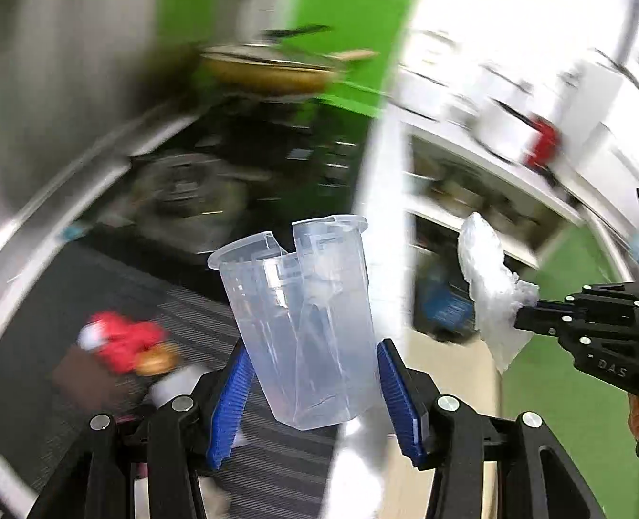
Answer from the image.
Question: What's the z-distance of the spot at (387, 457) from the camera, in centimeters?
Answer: Approximately 23.1cm.

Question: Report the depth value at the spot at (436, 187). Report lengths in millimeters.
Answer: Approximately 1164mm.

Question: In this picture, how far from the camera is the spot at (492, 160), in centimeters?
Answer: Approximately 86.3cm.

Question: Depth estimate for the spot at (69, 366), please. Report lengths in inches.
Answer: Approximately 7.5in.

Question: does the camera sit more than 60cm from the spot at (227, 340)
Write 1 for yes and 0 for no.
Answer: 0

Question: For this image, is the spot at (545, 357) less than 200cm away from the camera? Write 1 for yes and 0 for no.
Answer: 1

